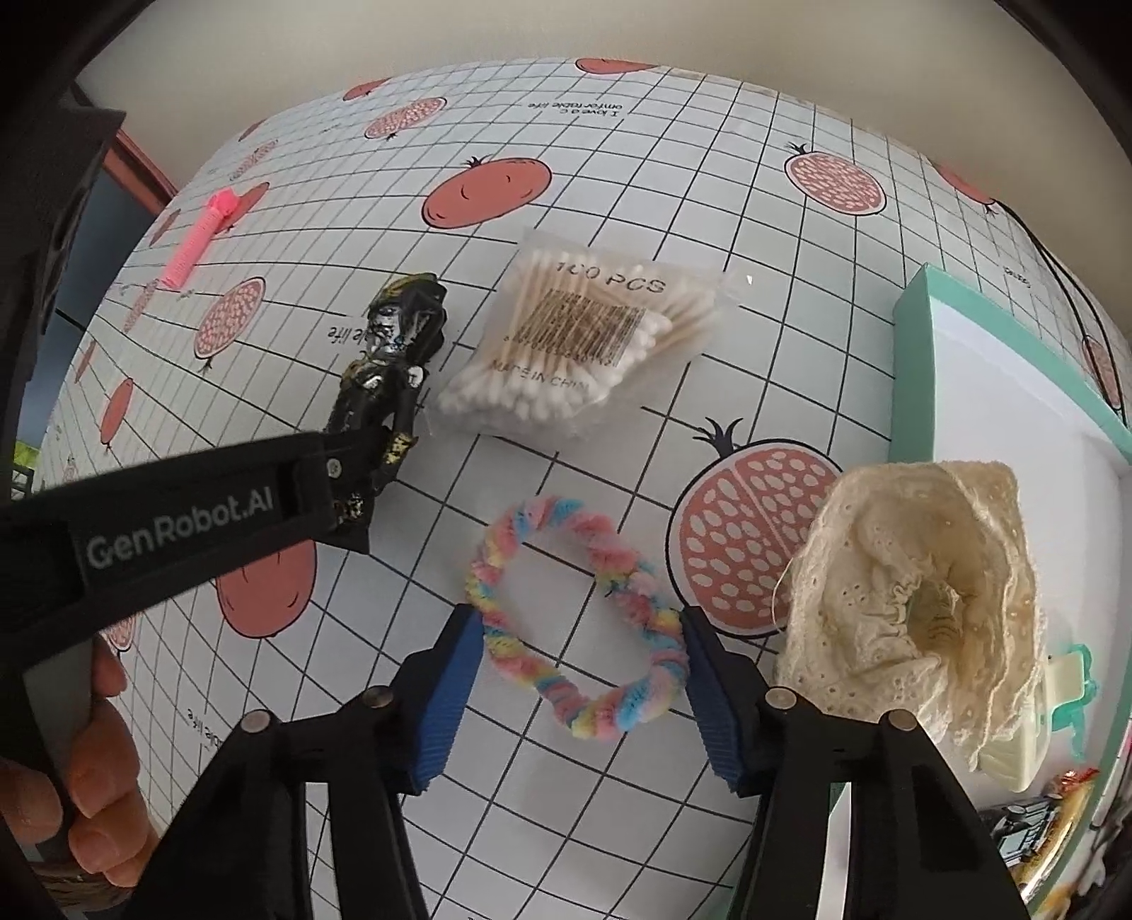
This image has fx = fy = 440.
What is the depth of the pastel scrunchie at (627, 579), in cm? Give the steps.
Real size ~ 5.5 cm
Edge pixels: (492, 660), (655, 575)
Size in the image = sqrt((655 - 492)**2 + (660 - 575)**2) = 184 px
Distance = focal length * real size / size in the image = 440 * 5.5 / 184 = 13.2 cm
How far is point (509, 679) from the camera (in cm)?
12.5
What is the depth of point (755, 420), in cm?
14.1
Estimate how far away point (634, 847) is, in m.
0.11
